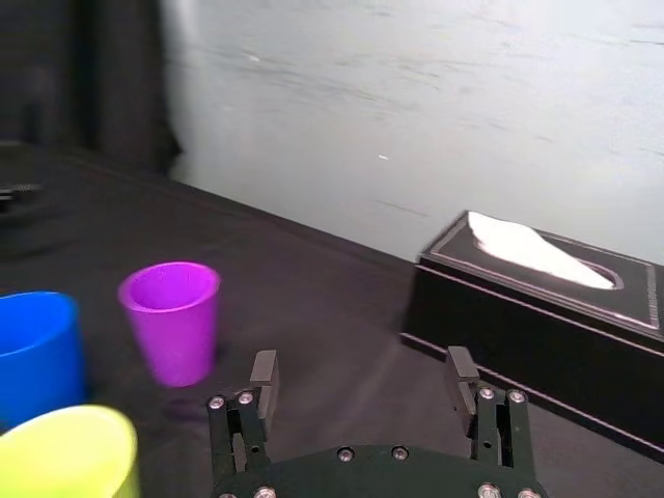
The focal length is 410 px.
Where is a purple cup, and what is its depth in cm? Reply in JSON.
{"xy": [167, 298], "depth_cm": 32.6}
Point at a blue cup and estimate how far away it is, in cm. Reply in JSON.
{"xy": [43, 376], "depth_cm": 24.5}
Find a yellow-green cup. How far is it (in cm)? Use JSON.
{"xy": [75, 451], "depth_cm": 20.0}
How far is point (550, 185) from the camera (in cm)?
62.6
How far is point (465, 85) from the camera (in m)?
0.638
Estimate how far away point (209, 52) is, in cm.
89.2
